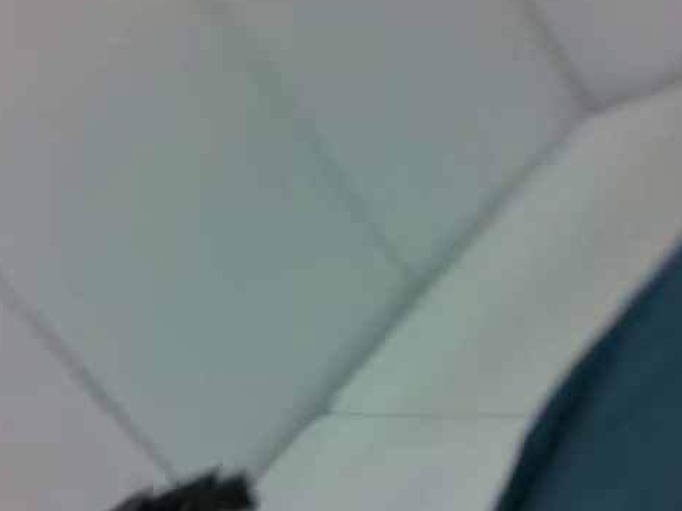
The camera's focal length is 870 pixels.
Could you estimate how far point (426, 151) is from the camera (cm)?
118.2 cm

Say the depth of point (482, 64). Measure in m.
1.242 m

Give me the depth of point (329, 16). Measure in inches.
44.2 in

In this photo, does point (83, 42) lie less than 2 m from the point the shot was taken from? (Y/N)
Y

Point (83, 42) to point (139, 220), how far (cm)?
19.9 cm

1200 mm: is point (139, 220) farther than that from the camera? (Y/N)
N

